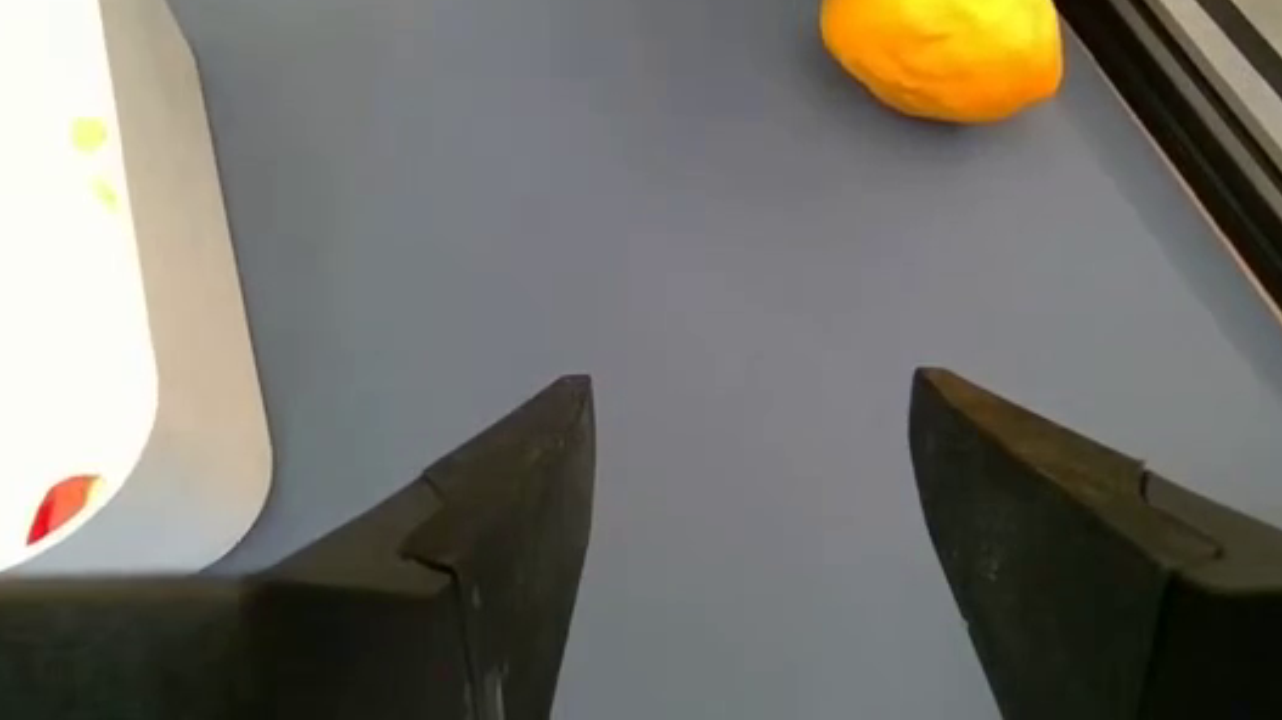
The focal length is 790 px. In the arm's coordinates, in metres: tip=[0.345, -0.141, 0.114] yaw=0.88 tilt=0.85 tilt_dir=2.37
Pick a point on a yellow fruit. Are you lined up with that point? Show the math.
Yellow fruit: pixel (940, 10)
Spot straight below the gripper: (667, 548)
Offset right in the image ≈ 0.076 m
Offset up in the image ≈ 0.146 m
Image right, in the arm's axes = (cos(yaw), sin(yaw)) = (cos(0.88), sin(0.88)) = (0.637, 0.771)
Image up, in the arm's axes = (-sin(yaw), cos(yaw)) = (-0.771, 0.637)
Move = offset right × image right + offset up × image up = 0.076 × (0.637, 0.771) + 0.146 × (-0.771, 0.637) = (-0.064, 0.152) m
Target = tip + move = (0.345, -0.141) + (-0.064, 0.152) = (0.281, 0.011) m
Length of the move = √((-0.064)² + 0.152²) = 0.165 m
Lined up (within 0.02 m)? 0.165 ≥ 0.02, so no
